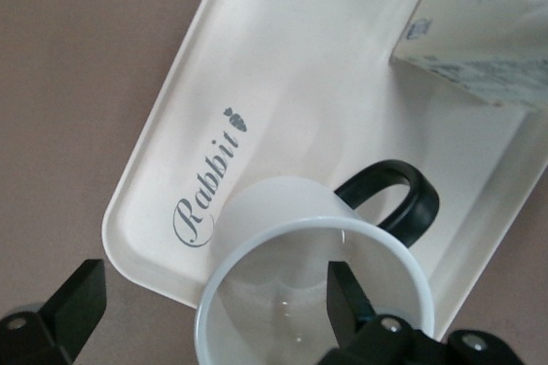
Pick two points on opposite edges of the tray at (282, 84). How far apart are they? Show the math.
Real size: about 22.2 cm
Edge pixels: (187, 34), (530, 190)
Size in the image = sqrt((530 - 187)^2 + (190 - 34)^2) = 377 px
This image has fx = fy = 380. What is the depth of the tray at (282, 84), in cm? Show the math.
Distance = focal length * real size / size in the image = 380 * 22.2 / 377 = 22.4 cm
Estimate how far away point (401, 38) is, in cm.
21.2
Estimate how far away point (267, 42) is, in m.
0.215
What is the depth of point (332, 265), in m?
0.146
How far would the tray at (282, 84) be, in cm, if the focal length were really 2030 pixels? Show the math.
Distance = focal length * real size / size in the image = 2030 * 22.2 / 377 = 119.5 cm
